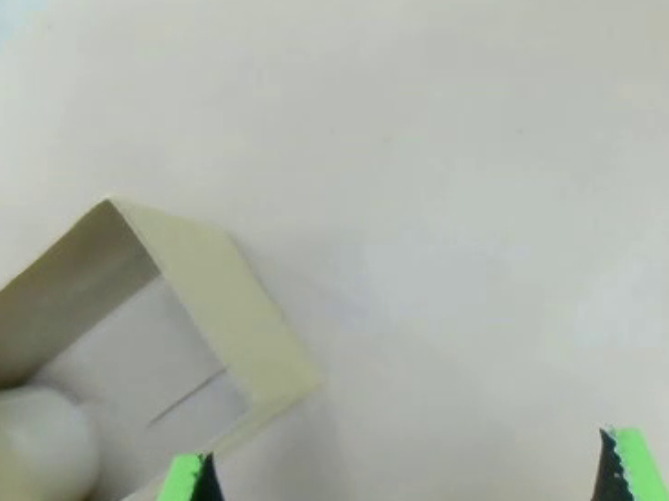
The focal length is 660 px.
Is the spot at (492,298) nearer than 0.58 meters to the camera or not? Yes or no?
Yes
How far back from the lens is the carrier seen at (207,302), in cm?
21.6 centimeters
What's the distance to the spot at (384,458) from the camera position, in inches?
10.6 inches
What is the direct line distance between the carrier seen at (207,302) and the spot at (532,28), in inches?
7.2 inches
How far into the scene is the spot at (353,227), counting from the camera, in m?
0.283 meters
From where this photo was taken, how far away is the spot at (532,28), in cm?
27.4 centimeters
